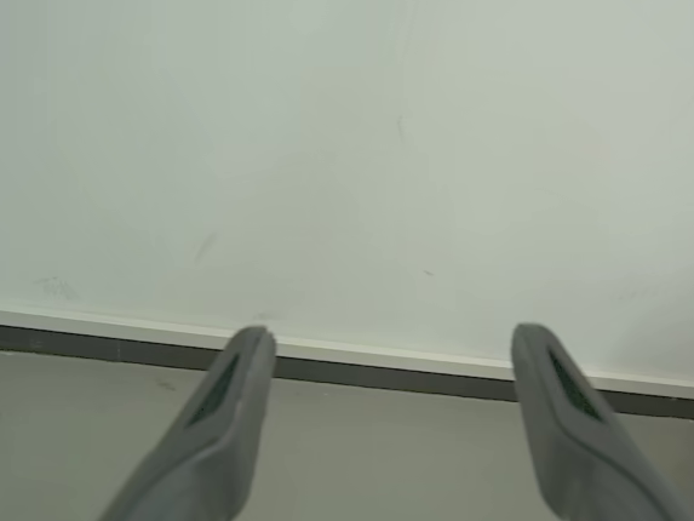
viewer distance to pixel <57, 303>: 75.0 cm.
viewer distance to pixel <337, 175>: 67.9 cm.
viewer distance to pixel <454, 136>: 65.9 cm.
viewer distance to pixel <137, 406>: 73.6 cm.
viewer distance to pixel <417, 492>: 69.1 cm.
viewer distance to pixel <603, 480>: 7.2 cm.
